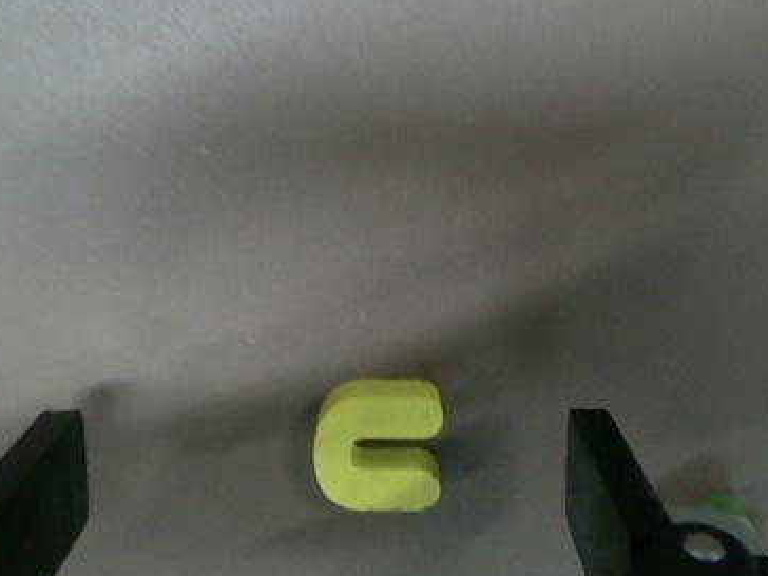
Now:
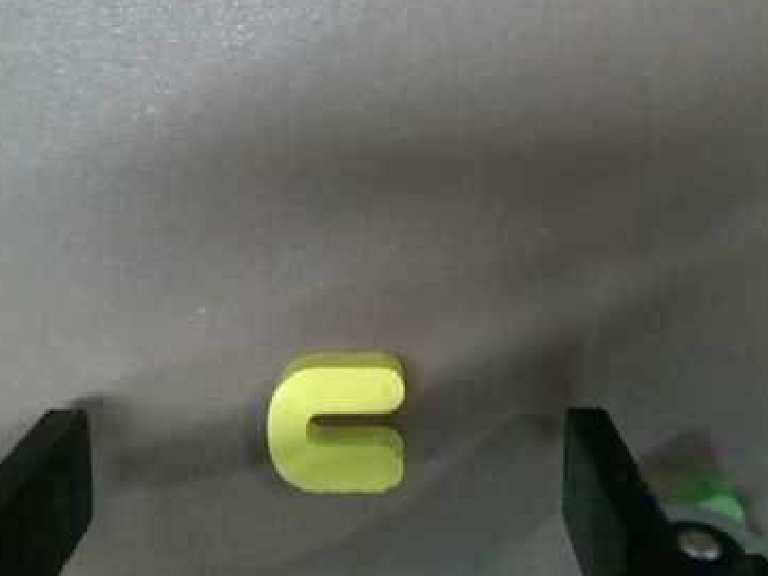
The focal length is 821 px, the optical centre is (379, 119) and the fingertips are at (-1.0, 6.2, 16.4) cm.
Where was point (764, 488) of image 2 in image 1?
out of view
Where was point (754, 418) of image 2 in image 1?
[765, 439]
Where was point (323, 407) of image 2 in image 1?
[367, 433]
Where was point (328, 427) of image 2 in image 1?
[369, 449]
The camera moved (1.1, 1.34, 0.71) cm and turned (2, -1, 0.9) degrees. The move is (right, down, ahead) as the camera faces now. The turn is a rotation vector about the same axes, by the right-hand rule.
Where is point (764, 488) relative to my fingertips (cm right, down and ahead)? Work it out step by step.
Same point in image 1: out of view, so can't triangulate
Estimated depth: about 15.3 cm
Right of the camera: about 7.3 cm
Down from the camera: about 7.0 cm
Offset = (right, down, depth) - fingertips = (7.3, 7.0, 15.3) - (-1.0, 6.2, 16.4) = (8.3, 0.8, -1.1) cm
Between the fingers? no
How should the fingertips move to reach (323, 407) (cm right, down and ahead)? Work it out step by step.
Same point in image 1: (367, 433)
Lens distortion: small
Without the rotation = (367, 433) rotated by (-2, 1, -0.9) degrees = (386, 466)
Disparity in x = 386 - 323 = 63 px
Pixels from centre = 386 - 379 = 7 px
Depth = (focal length * move right - pixels from centre * move ahead) / disparity = (821 * 1.1 - 7 * 0.71) / 63 = (903.1 - 4.97) / 63 = 898.13 / 63 = 14.3 cm
Right of the camera = (x - centre x) * depth / focal length = (323 - 379) * 14.3 / 821 = -1.0 cm
Down from the camera = (y - centre y) * depth / focal length = (407 - 119) * 14.3 / 821 = 5.0 cm
Offset = (right, down, depth) - fingertips = (-1.0, 5.0, 14.3) - (-1.0, 6.2, 16.4) = (0.0, -1.2, -2.1) cm
Between the fingers? maybe
